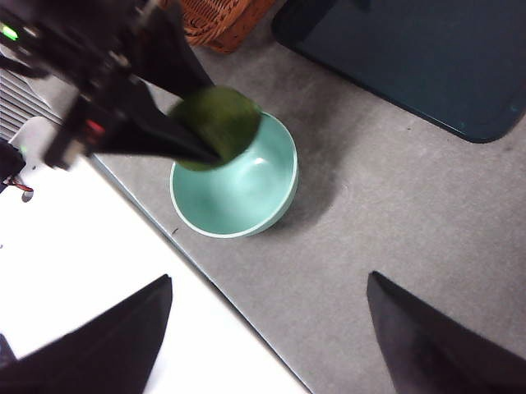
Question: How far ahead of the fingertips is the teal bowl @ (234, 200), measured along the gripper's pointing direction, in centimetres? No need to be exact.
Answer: Around 24 cm

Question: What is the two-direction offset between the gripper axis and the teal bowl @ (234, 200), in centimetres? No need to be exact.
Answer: Left by 4 cm, down by 7 cm

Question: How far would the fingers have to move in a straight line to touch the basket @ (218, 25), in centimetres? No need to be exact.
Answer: Around 32 cm

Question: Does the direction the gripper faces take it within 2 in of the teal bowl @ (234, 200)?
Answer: Nope

